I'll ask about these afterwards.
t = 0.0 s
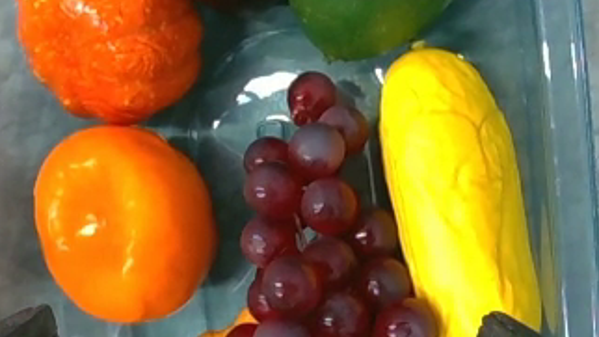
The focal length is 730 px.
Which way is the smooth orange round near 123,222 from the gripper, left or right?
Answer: left
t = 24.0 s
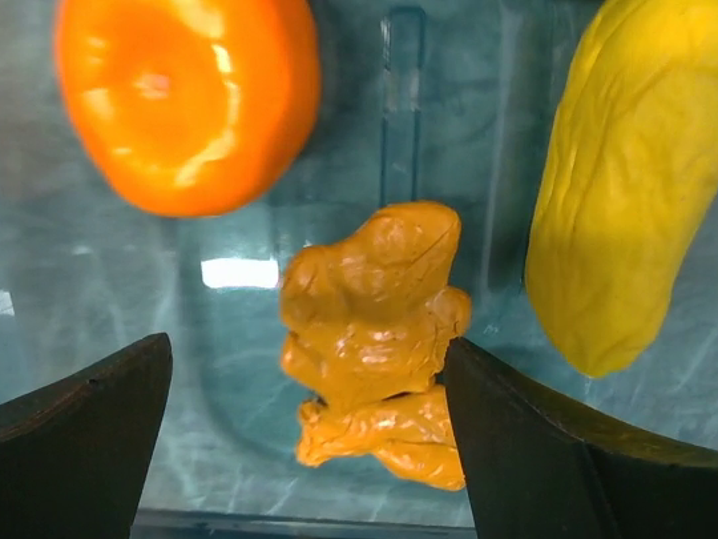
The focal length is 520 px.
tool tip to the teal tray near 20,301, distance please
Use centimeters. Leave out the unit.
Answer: 17.1
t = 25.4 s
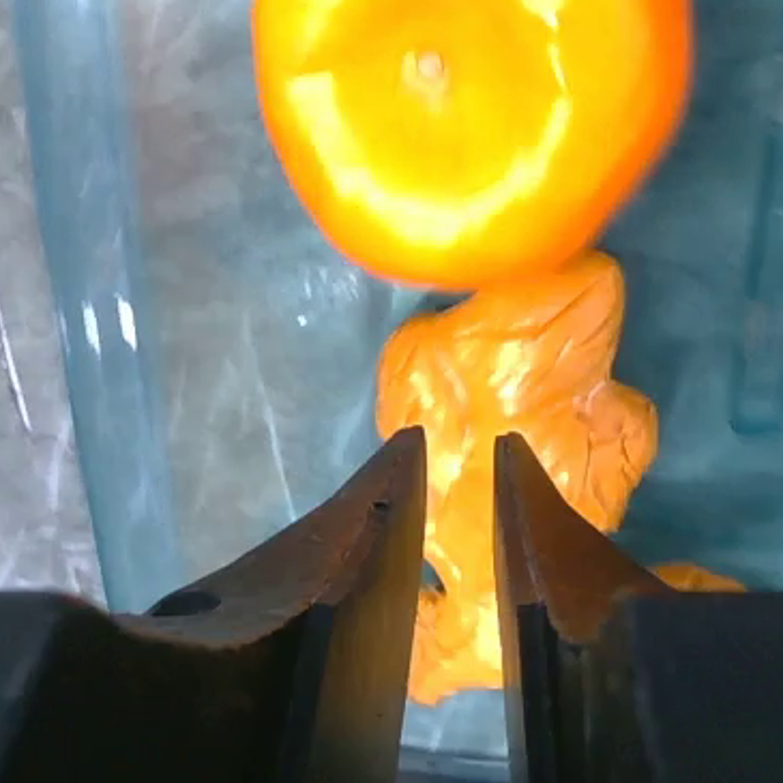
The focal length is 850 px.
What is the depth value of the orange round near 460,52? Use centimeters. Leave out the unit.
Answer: 14.0
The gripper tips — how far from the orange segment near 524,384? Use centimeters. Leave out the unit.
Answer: 3.4
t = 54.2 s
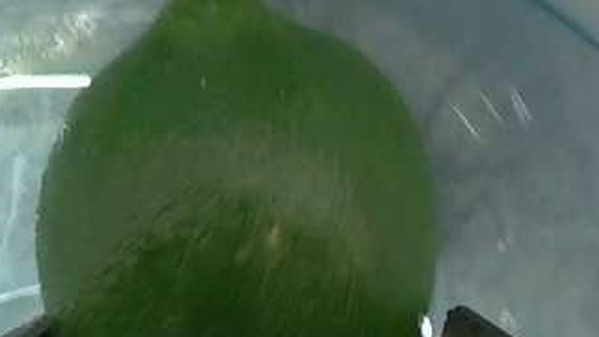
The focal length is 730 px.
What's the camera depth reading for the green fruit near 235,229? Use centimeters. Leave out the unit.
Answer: 10.8
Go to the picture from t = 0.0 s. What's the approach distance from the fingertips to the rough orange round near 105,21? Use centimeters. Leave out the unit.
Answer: 15.9
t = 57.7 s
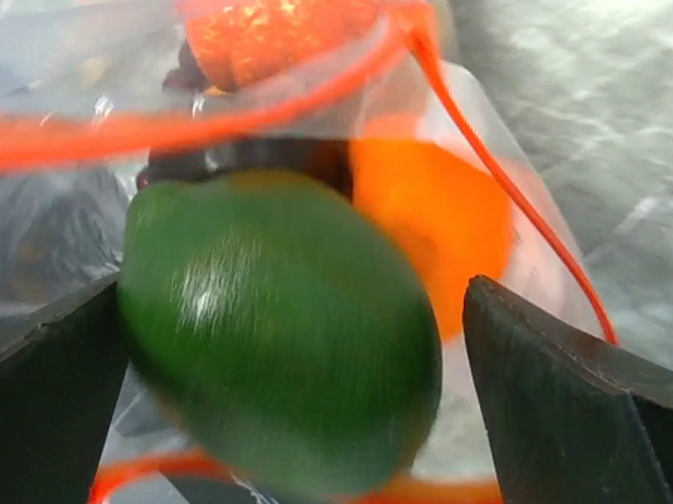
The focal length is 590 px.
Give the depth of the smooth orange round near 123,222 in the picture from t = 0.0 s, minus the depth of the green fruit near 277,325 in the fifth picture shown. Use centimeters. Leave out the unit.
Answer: 17.1
